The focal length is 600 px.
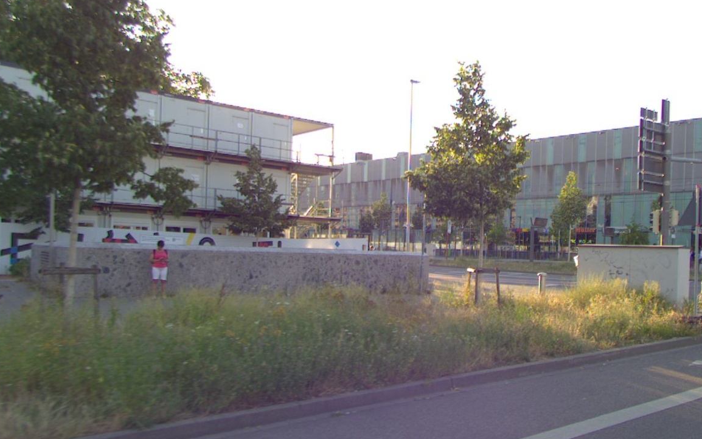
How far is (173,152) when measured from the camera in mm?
30709

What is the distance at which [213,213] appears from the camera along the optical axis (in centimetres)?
3188

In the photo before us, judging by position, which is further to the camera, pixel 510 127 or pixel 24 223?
pixel 24 223

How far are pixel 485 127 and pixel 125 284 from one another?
10123 mm

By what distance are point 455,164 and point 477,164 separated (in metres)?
0.53

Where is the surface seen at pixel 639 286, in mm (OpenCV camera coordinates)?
(6912, 1536, 14057)

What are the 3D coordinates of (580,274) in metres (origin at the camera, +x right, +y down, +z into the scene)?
(6.17, 1.42, 15.84)

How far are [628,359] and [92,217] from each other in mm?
25510

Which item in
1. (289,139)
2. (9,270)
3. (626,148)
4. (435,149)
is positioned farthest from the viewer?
(626,148)

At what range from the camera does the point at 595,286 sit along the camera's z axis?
1367cm

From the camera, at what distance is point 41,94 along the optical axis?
8.04 metres

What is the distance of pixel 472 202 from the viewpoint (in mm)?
13521

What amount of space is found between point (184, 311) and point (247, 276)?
990cm

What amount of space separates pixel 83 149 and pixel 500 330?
6369mm

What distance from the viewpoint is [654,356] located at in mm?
8695

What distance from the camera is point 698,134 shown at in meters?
69.7

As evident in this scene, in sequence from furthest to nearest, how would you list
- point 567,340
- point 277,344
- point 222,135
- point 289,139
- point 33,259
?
point 289,139
point 222,135
point 33,259
point 567,340
point 277,344

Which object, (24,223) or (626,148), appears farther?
(626,148)

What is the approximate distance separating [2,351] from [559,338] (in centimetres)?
712

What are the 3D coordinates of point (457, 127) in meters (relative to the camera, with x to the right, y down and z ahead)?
(2.52, -2.08, 14.27)

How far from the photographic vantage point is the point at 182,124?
3099 centimetres

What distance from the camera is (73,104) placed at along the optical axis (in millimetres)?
8689

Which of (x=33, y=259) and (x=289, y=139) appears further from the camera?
(x=289, y=139)
